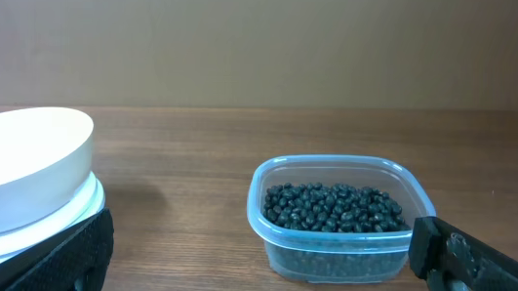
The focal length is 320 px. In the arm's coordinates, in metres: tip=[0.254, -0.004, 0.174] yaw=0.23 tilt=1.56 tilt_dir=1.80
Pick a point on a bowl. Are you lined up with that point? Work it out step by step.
Bowl: pixel (26, 145)
Where the gripper would land if lowered straight down: below the image
Gap right in the image ≈ -0.295 m
Gap up in the image ≈ 0.258 m
Image right, in the arm's axes = (cos(yaw), sin(yaw)) = (cos(0.23), sin(0.23)) = (0.974, 0.228)
Image up, in the arm's axes = (-sin(yaw), cos(yaw)) = (-0.228, 0.974)
Move = gap right × image right + gap up × image up = -0.295 × (0.974, 0.228) + 0.258 × (-0.228, 0.974) = (-0.346, 0.184) m
Goal = tip + move = (0.254, -0.004) + (-0.346, 0.184) = (-0.092, 0.180) m
Length of the move = √((-0.346)² + 0.184²) = 0.392 m
Lined up (within 0.02 m)? 0.392 ≥ 0.02, so no
